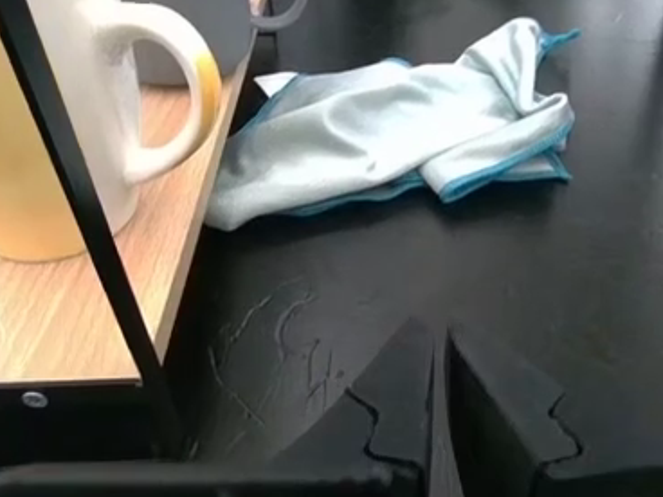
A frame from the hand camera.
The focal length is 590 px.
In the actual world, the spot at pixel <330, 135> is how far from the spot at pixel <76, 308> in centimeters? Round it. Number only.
16
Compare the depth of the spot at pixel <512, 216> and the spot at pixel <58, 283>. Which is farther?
spot at pixel <512, 216>
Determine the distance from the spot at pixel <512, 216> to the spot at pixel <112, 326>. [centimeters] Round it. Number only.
21
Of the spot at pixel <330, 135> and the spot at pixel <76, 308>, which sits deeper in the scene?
spot at pixel <330, 135>
